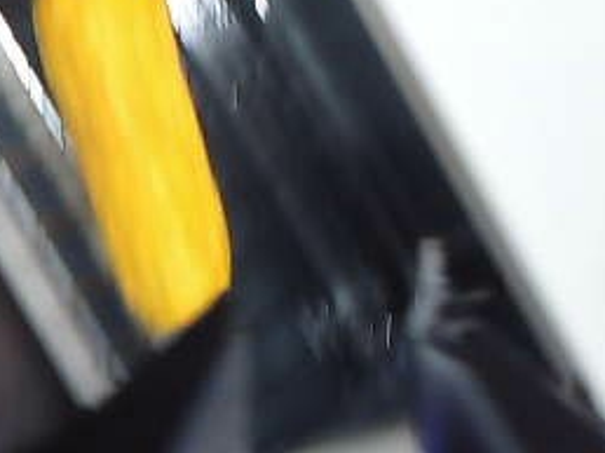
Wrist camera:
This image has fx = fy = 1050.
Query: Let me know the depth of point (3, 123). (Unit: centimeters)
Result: 38.1 centimeters.
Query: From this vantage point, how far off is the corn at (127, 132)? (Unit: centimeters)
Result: 32.2 centimeters.
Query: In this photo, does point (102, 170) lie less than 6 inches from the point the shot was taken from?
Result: No.
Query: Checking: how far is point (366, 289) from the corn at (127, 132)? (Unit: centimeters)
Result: 17.2 centimeters.
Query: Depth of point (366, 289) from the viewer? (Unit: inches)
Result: 18.2 inches.
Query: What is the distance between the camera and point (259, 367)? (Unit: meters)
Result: 0.406 meters.
